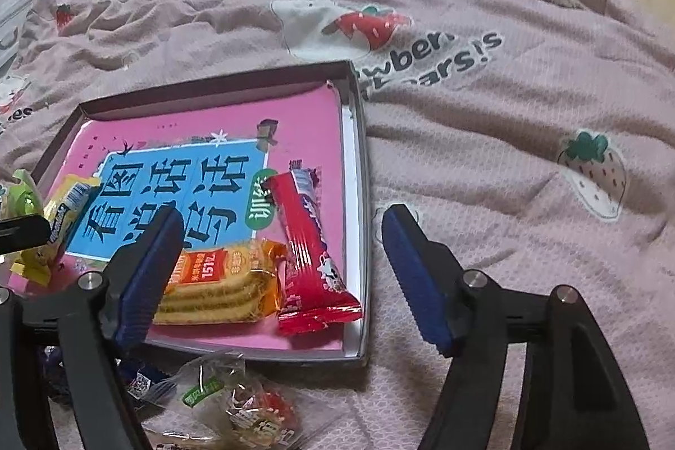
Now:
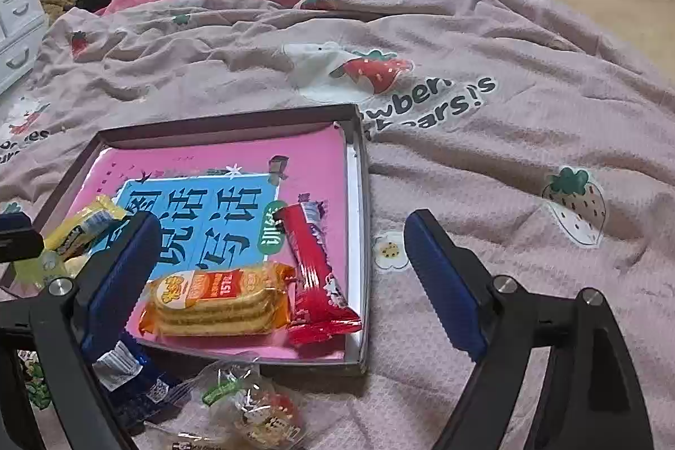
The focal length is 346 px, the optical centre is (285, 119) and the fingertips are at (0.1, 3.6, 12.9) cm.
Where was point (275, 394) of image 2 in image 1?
[265, 393]
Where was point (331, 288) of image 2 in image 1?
[326, 269]
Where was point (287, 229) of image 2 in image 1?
[277, 201]
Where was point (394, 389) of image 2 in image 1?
[399, 383]
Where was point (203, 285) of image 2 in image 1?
[184, 267]
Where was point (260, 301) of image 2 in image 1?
[246, 286]
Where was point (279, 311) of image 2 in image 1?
[268, 296]
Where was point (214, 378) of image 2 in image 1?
[195, 376]
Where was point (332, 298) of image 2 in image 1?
[327, 281]
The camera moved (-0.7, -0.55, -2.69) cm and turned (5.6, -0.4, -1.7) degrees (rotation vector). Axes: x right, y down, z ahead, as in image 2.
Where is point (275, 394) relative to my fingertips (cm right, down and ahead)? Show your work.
Same point in image 1: (265, 393)
Lens distortion: significant, but it mostly cancels in the depth
Without the rotation = (265, 393) rotated by (-5.6, 0.4, 1.7) degrees = (256, 452)
Disparity in y = 452 - 394 = 58 px
Pixels from centre = 452 - 119 = 333 px
Depth = (focal length × move down - pixels from centre × move ahead) / disparity = (346 × (-0.55) - 333 × (-2.69)) / 58 = (-190.3 - (-895.77)) / 58 = 705.47 / 58 = 12.2 cm
Right of the camera ≈ -0.4 cm
Down from the camera ≈ 12.7 cm
Offset = (right, down, depth) - fingertips = (-0.4, 12.7, 12.2) - (0.1, 3.6, 12.9) = (-0.5, 9.1, -0.7) cm
Between the fingers? no
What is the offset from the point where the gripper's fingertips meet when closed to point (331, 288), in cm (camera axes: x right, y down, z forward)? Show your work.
Same point in image 1: (326, 269)
Lens distortion: too large to triangulate
Depth ≈ 17.3 cm
Right of the camera ≈ 2.6 cm
Down from the camera ≈ 9.3 cm
Offset = (right, down, depth) - fingertips = (2.6, 9.3, 17.3) - (0.1, 3.6, 12.9) = (2.5, 5.7, 4.4) cm
Between the fingers? no
